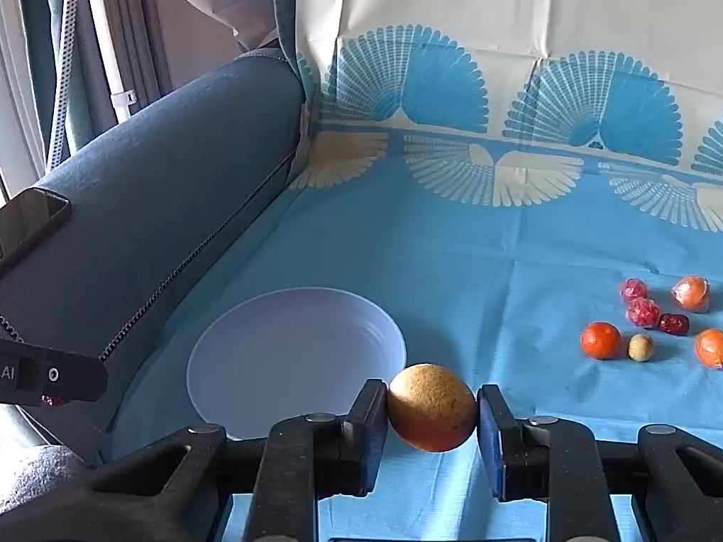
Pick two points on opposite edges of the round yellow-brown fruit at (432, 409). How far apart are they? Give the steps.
Physical span: about 2.3 cm
Opposite edges: (432, 364), (432, 452)
Span in the image = 452 - 364 = 88 px
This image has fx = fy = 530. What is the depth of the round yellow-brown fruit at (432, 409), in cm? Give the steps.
Depth = focal length * physical span / span in the image = 530 * 2.3 / 88 = 13.9 cm
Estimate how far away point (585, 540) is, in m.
0.060
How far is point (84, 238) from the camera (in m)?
0.417
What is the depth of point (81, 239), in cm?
41.4
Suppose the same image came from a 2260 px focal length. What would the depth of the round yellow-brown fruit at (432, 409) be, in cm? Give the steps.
Depth = focal length * physical span / span in the image = 2260 * 2.3 / 88 = 59.1 cm
